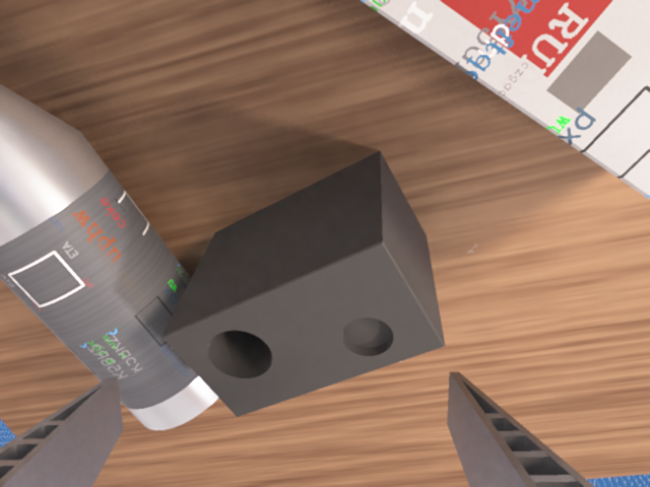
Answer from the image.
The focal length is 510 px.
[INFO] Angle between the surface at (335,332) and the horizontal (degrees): 0
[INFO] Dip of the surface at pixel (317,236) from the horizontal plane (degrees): 90
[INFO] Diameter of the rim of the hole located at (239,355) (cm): 2.3
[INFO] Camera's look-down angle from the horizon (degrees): 58
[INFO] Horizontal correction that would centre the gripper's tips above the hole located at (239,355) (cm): 3.6
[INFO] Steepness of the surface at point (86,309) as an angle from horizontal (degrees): 17
